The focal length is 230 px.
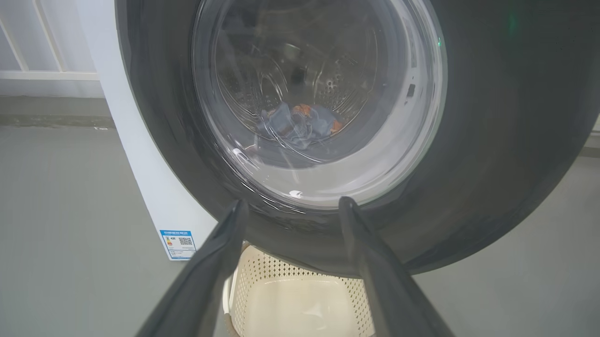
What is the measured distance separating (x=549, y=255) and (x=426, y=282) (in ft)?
1.466

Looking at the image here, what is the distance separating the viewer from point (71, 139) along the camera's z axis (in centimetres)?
86.3

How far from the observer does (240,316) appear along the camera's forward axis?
0.415m

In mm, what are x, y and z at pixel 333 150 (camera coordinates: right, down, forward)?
(64, -25, 427)

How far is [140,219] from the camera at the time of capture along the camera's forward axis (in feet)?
2.053

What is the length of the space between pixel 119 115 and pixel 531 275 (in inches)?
39.70

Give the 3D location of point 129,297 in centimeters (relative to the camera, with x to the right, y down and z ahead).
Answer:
(-36.4, 28.5, 46.9)

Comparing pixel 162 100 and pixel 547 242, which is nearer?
pixel 162 100

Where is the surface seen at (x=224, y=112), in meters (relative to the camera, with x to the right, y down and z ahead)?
(-0.122, -0.085, 0.367)

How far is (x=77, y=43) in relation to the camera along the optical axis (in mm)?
815

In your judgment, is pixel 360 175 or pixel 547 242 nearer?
pixel 360 175

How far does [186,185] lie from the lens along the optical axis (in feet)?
1.196

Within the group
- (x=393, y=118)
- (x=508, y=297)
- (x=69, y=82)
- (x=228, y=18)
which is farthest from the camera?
(x=69, y=82)

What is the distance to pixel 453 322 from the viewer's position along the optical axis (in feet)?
1.549

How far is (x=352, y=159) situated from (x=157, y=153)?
0.341 meters

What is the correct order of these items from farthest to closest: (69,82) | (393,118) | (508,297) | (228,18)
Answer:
(69,82), (508,297), (393,118), (228,18)

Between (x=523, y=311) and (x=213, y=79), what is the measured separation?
81.9 cm

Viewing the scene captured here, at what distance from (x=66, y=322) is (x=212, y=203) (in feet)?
1.332

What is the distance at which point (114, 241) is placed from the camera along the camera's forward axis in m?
0.571

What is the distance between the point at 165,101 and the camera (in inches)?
12.19

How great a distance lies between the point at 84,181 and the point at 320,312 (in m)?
0.810

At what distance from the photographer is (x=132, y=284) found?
0.491 meters

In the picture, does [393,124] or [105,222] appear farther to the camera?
[105,222]
